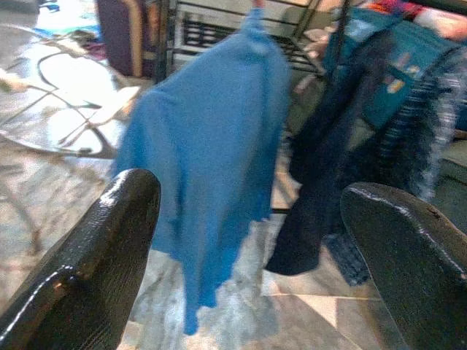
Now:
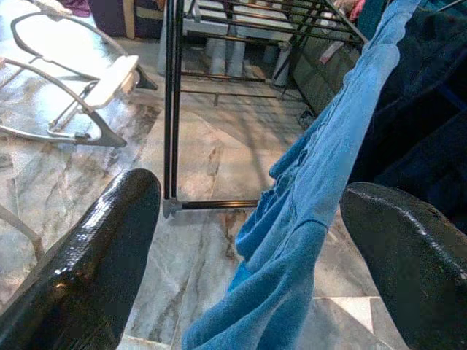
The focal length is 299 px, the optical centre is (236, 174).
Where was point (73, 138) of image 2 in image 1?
[77, 152]
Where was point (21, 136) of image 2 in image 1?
[33, 150]
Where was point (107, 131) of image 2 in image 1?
[107, 146]
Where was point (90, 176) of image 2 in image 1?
[89, 183]
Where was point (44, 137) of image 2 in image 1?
[53, 151]
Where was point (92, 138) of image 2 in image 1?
[93, 151]
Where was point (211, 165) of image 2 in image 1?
hidden
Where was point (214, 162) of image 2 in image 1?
hidden
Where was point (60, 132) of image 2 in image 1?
[67, 147]
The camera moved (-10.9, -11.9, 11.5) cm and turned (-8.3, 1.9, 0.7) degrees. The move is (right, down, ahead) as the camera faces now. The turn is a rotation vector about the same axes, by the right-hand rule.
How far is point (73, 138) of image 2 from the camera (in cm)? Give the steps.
In image 1: (77, 152)
Lens distortion: small
Corrected for the turn = (77, 152) rotated by (8.3, -1.9, -0.7) degrees = (60, 109)
Shift in y = 109 - 138 = -29 px
Pixels from centre = 109 - 174 = -65 px
Depth = (focal length · move down - pixels from centre · move ahead) / shift = (299 · (-11.9) - (-65) · 11.5) / (-29) = (-3558.1 - (-747.5)) / (-29) = -2810.6 / (-29) = 96.9 cm
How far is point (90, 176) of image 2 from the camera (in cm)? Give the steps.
In image 1: (89, 183)
Lens distortion: small
Corrected for the turn = (89, 183) rotated by (8.3, -1.9, -0.7) degrees = (75, 141)
Shift in y = 141 - 176 = -35 px
Pixels from centre = 141 - 174 = -33 px
Depth = (focal length · move down - pixels from centre · move ahead) / shift = (299 · (-11.9) - (-33) · 11.5) / (-35) = (-3558.1 - (-379.5)) / (-35) = -3178.6 / (-35) = 90.8 cm
